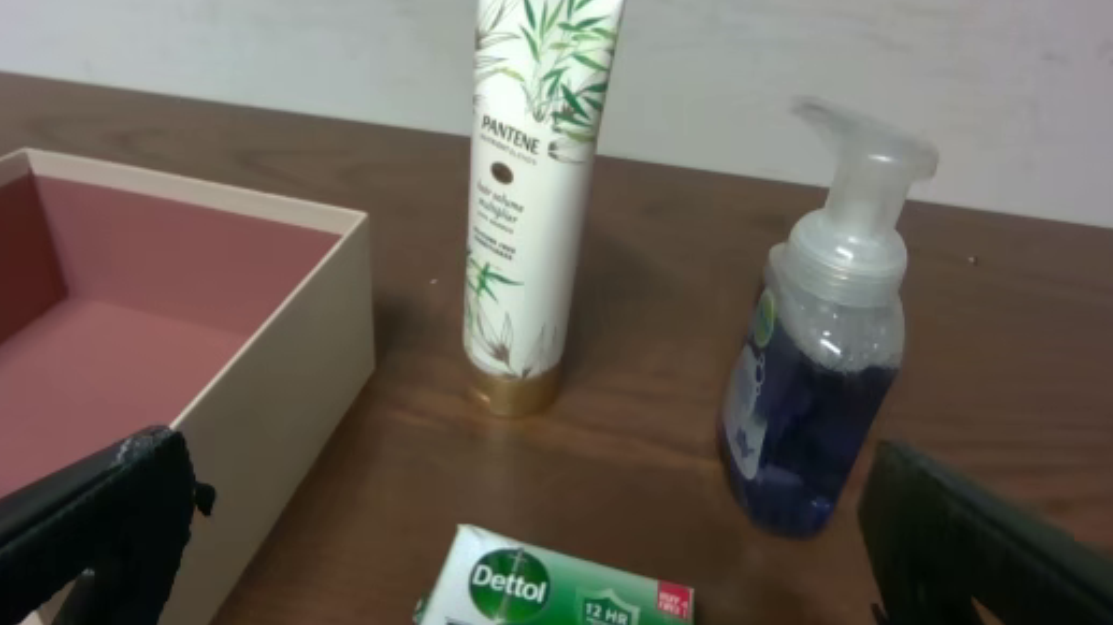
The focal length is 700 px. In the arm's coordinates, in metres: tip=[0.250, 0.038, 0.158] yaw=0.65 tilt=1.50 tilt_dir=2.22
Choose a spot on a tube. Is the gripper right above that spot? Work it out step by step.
Tube: at (551, 7)
Spot straight below the gripper: below the picture
Gap right in the picture: about 0.009 m
Gap up in the picture: about 0.193 m
Picture right, in the arm's axes = (cos(yaw), sin(yaw)) = (cos(0.65), sin(0.65)) = (0.796, 0.605)
Picture up, in the arm's axes = (-sin(yaw), cos(yaw)) = (-0.605, 0.796)
Move = gap right * picture right + gap up * picture up = 0.009 * (0.796, 0.605) + 0.193 * (-0.605, 0.796) = (-0.110, 0.159) m
Goal = tip + move = (0.250, 0.038) + (-0.110, 0.159) = (0.140, 0.197) m
Distance to move = sqrt((-0.110)^2 + 0.159^2) = 0.193 m
Lined up (within 0.02 m)? 0.193 >= 0.02, so no
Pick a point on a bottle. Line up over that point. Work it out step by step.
Bottle: at (817, 366)
Spot straight below the gripper: below the picture
Gap right in the picture: about 0.108 m
Gap up in the picture: about 0.131 m
Picture right, in the arm's axes = (cos(yaw), sin(yaw)) = (cos(0.65), sin(0.65)) = (0.796, 0.605)
Picture up, in the arm's axes = (-sin(yaw), cos(yaw)) = (-0.605, 0.796)
Move = gap right * picture right + gap up * picture up = 0.108 * (0.796, 0.605) + 0.131 * (-0.605, 0.796) = (0.007, 0.170) m
Goal = tip + move = (0.250, 0.038) + (0.007, 0.170) = (0.257, 0.208) m
Distance to move = sqrt(0.007^2 + 0.170^2) = 0.170 m
Lined up before the move (within 0.02 m)? 0.170 >= 0.02, so no
